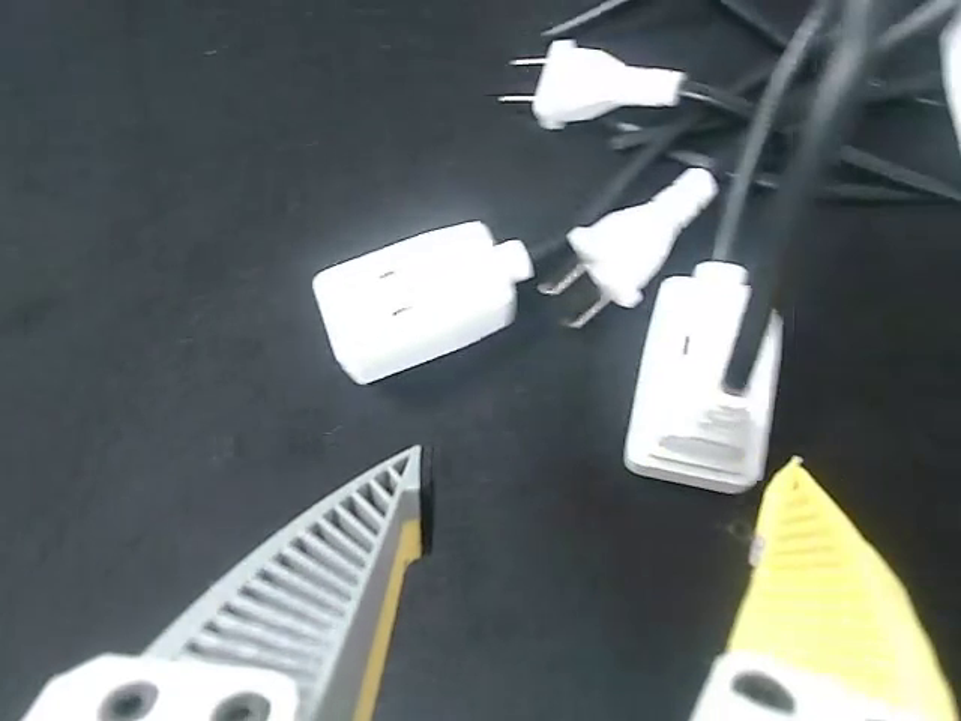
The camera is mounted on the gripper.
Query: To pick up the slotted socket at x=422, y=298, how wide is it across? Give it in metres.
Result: Somewhere near 0.032 metres.
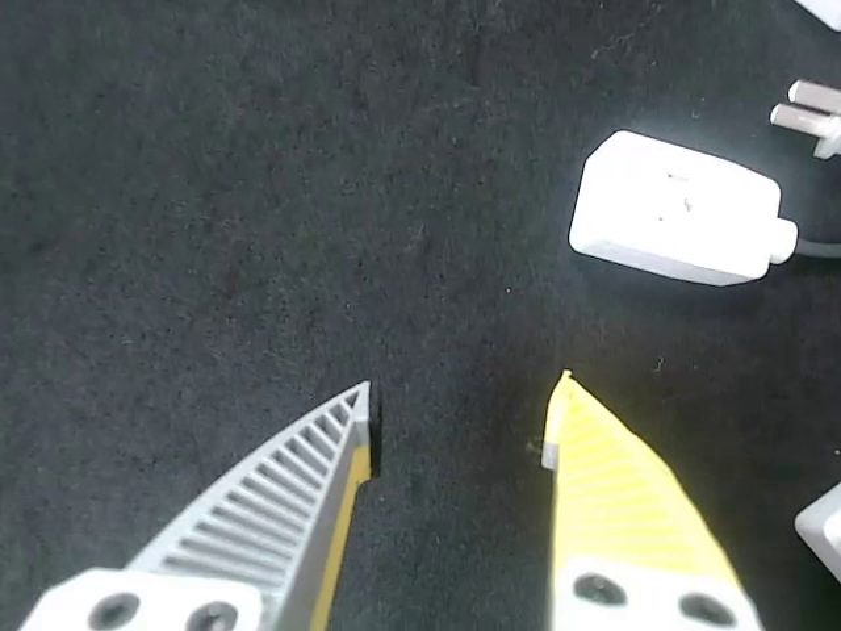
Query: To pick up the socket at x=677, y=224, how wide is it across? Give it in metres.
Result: Somewhere near 0.033 metres.
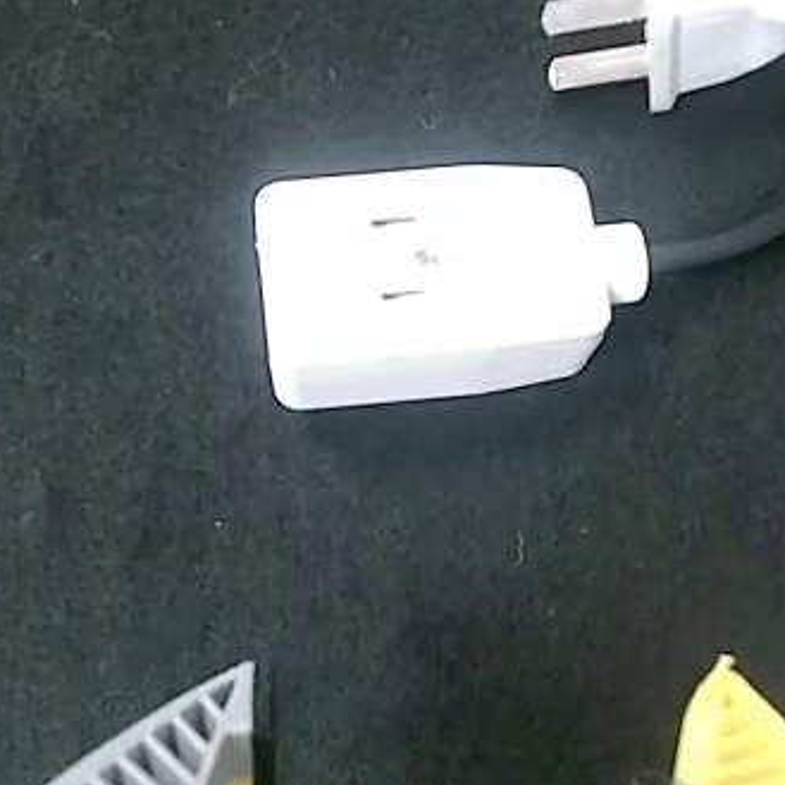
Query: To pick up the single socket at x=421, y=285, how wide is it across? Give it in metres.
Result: Somewhere near 0.033 metres.
